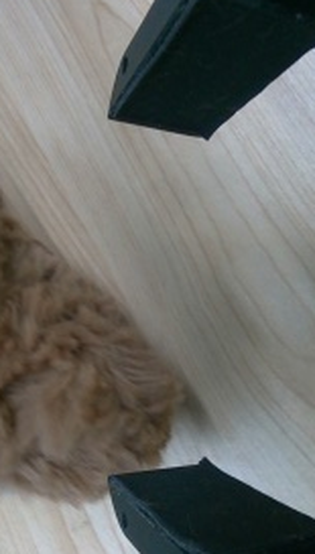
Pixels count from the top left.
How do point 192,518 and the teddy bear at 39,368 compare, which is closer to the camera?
point 192,518
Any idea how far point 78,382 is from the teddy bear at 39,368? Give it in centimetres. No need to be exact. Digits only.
2
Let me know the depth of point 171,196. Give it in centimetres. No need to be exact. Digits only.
16
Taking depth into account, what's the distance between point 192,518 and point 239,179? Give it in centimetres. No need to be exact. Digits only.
11
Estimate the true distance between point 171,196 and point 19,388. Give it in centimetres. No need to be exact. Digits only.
8
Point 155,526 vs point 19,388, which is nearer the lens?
point 155,526
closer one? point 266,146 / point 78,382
point 78,382
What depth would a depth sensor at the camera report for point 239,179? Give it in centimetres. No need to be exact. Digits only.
15
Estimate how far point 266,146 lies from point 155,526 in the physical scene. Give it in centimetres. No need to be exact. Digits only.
12
